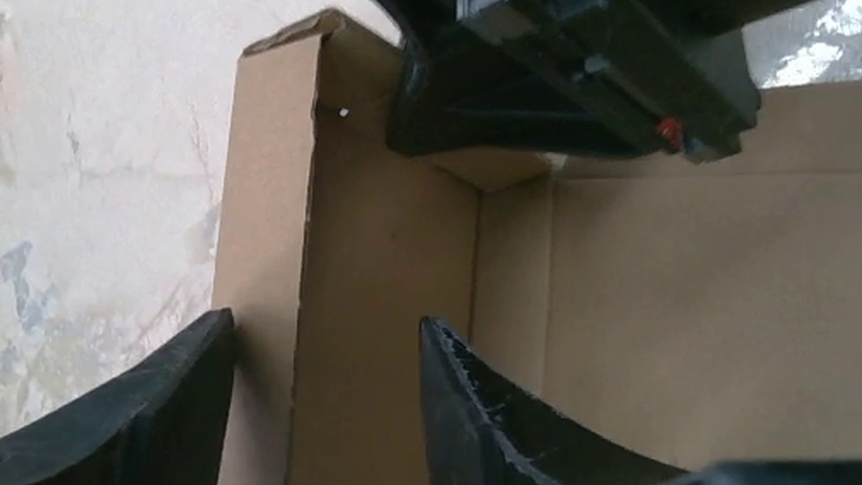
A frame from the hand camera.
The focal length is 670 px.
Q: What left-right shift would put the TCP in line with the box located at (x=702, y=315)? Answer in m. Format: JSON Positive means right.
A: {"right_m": 0.122}
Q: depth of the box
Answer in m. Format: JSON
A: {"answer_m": 0.220}
